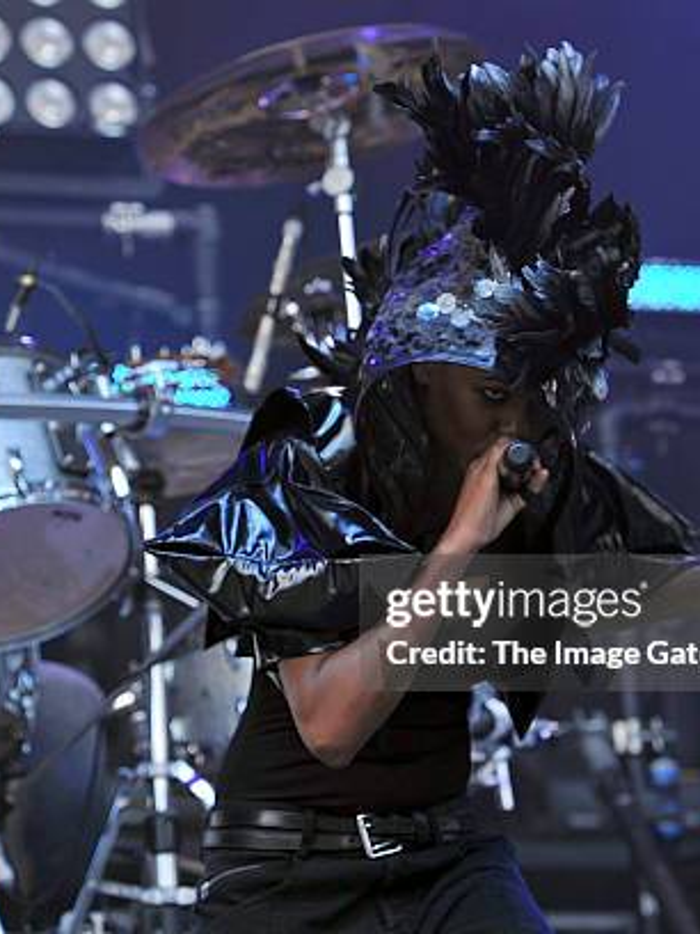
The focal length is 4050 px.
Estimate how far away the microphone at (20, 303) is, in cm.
991.3
